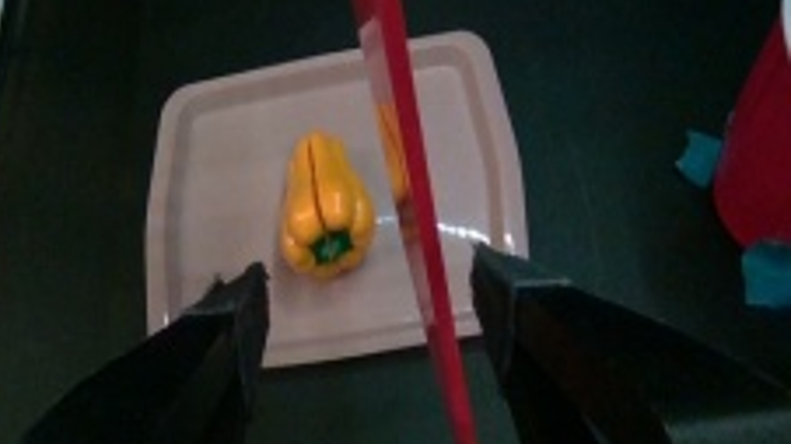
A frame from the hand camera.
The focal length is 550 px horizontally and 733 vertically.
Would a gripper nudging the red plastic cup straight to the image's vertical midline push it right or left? left
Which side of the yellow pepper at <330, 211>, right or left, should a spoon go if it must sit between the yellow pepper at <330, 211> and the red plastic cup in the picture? right
